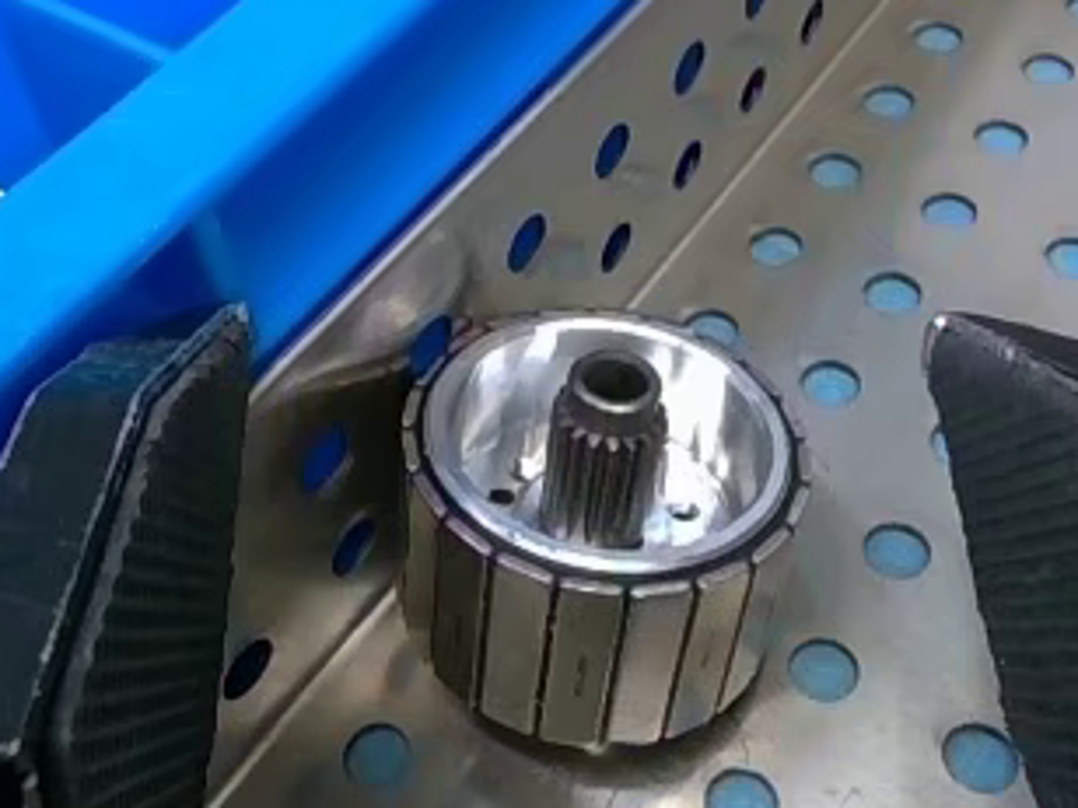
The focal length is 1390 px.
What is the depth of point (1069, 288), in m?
0.153
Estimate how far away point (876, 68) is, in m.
0.182
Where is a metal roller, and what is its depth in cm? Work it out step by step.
Pixel: (603, 470)
Opposite edges: (605, 316), (605, 743)
Size in the image = 743 − 316 = 427 px
True size ≈ 3.8 cm
Depth = focal length × true size ÷ size in the image = 1390 × 3.8 ÷ 427 = 12.4 cm
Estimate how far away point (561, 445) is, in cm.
11.7
